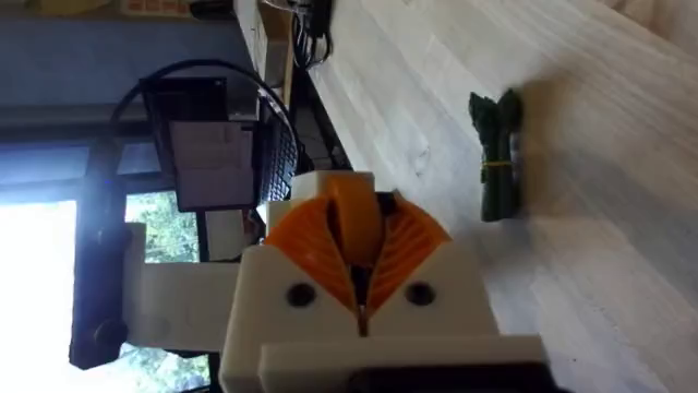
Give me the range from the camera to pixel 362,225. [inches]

7.0 in

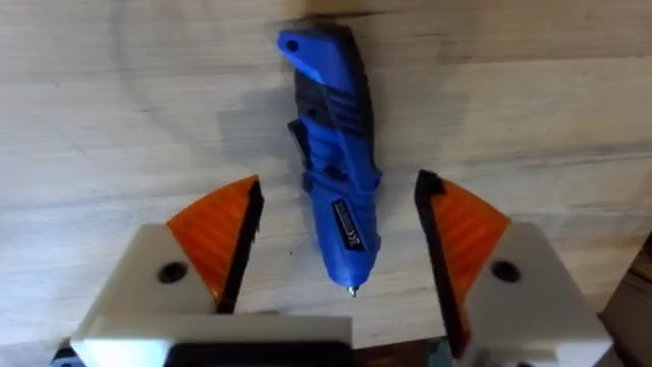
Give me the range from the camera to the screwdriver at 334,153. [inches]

9.4 in

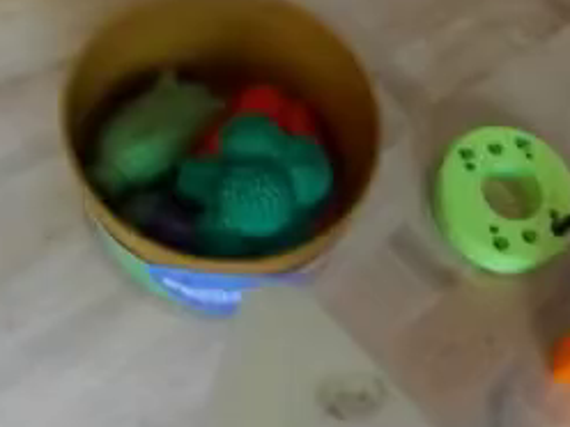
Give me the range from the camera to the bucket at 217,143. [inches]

15.4 in

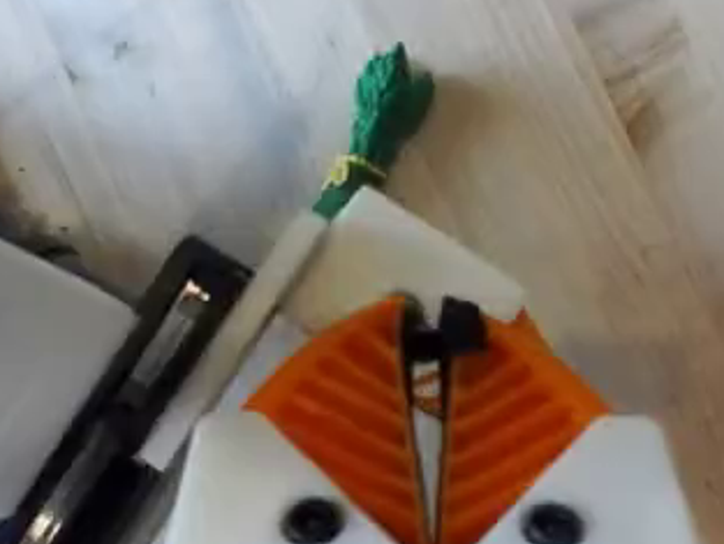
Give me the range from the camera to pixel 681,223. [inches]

15.6 in

